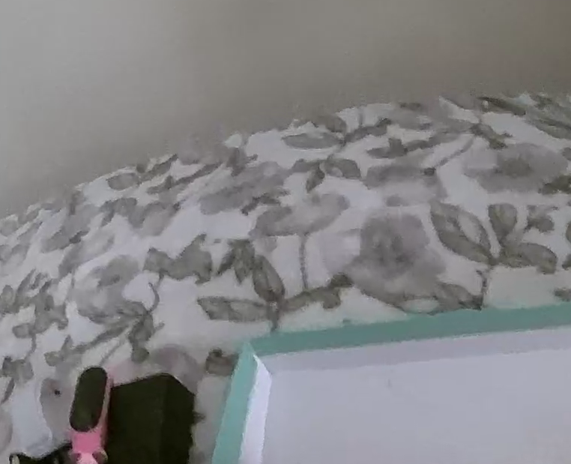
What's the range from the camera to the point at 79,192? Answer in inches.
approximately 20.4 inches
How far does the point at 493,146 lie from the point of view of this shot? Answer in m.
approximately 0.324 meters
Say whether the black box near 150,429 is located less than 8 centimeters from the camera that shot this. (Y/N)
N
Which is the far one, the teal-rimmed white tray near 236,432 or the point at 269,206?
the point at 269,206
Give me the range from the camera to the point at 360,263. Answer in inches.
approximately 10.5 inches
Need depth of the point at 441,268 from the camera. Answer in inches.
approximately 9.8 inches
